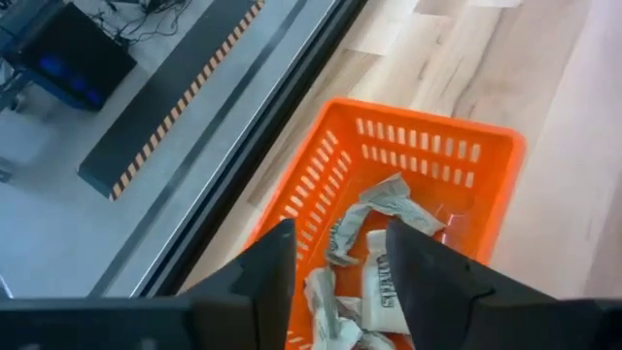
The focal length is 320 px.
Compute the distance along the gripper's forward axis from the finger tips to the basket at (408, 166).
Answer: 0.103 metres
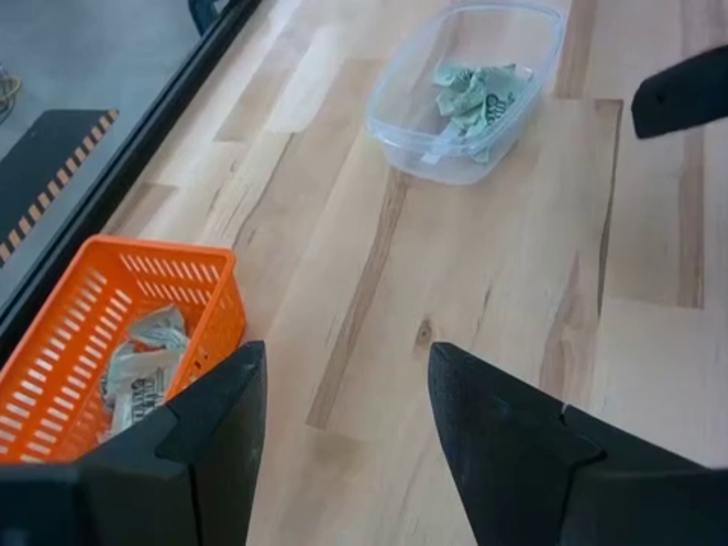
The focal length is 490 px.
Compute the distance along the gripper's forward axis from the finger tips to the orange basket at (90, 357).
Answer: 0.177 metres
